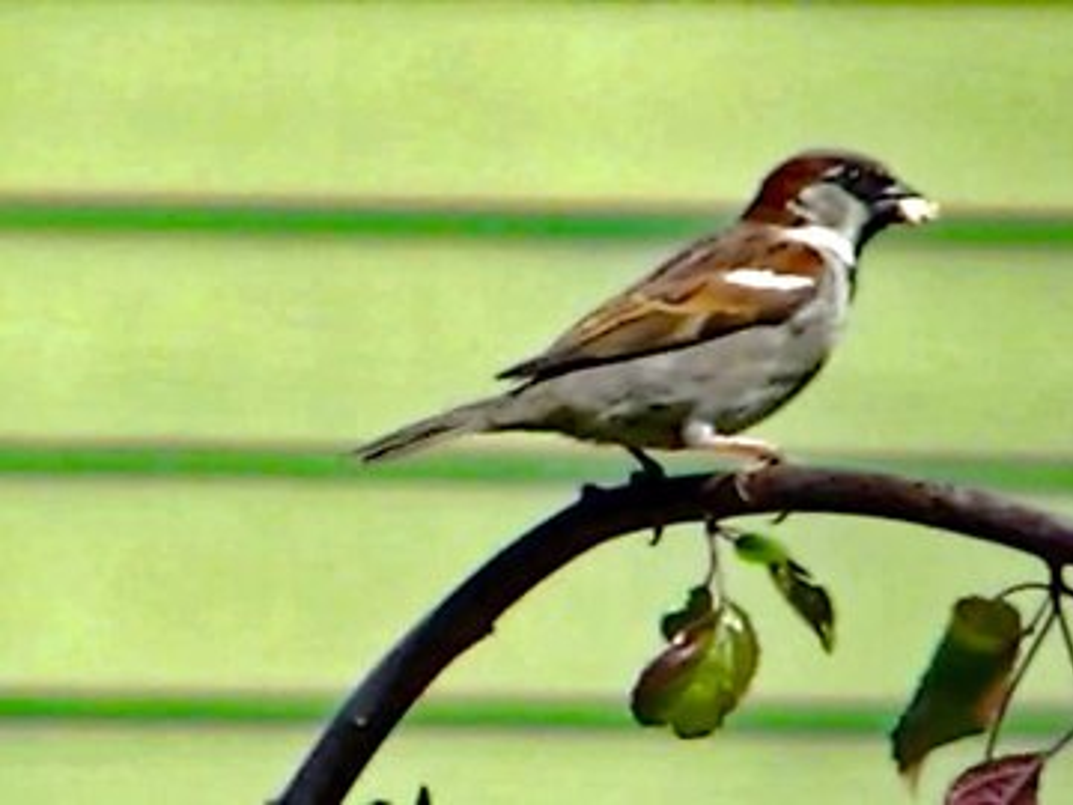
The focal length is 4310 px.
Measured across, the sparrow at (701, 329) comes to 2 inches.
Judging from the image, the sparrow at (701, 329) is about 6 inches long.
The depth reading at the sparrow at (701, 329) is 43 inches.
